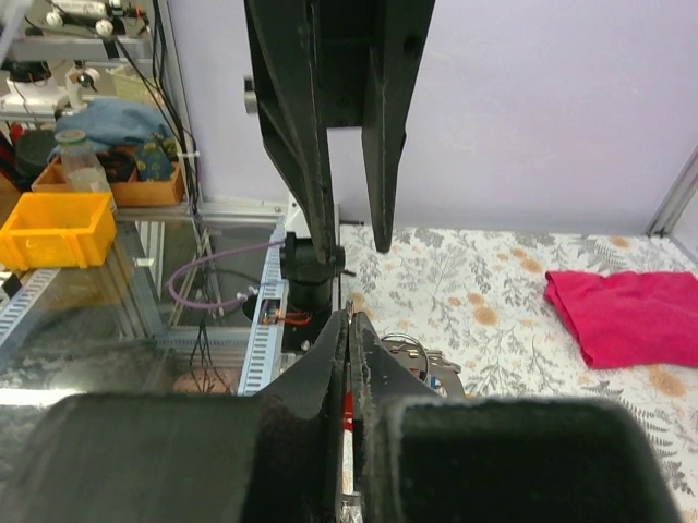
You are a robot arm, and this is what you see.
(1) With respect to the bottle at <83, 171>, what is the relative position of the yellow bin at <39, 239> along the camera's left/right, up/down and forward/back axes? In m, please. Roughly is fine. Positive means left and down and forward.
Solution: 0.01, 0.12, -0.09
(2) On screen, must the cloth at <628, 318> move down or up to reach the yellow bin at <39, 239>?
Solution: up
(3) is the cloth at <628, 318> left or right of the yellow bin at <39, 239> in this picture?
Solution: right
